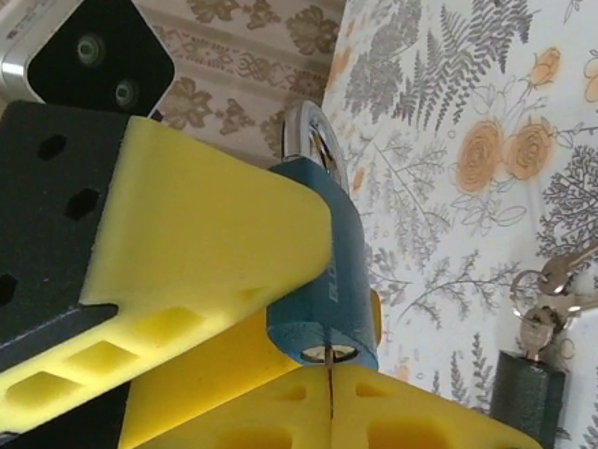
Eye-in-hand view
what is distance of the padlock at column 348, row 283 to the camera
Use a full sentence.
The photo places the padlock at column 348, row 283 at a depth of 10.1 cm.
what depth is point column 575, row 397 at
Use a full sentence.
In this image, the depth of point column 575, row 397 is roughly 18.5 cm.
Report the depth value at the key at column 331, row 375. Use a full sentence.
The z-distance from the camera to the key at column 331, row 375 is 8.6 cm.
